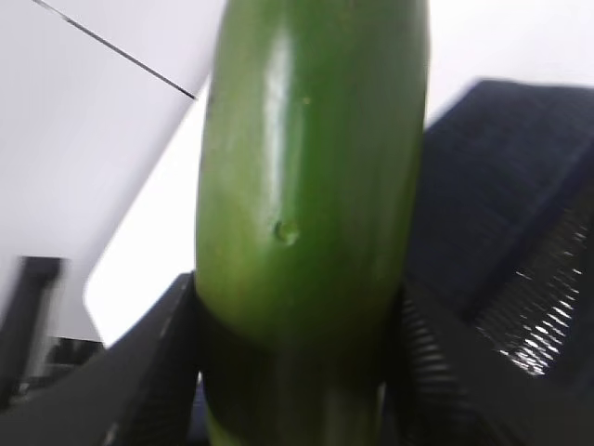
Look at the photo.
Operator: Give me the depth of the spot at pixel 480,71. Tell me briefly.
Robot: Roughly 385 mm from the viewpoint.
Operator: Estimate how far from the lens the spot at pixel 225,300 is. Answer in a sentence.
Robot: It's roughly 95 mm from the lens.
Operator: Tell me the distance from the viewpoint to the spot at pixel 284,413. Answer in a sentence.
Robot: The camera is 98 mm from the spot at pixel 284,413.
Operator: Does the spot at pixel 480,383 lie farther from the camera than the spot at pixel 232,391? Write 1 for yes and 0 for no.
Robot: 0
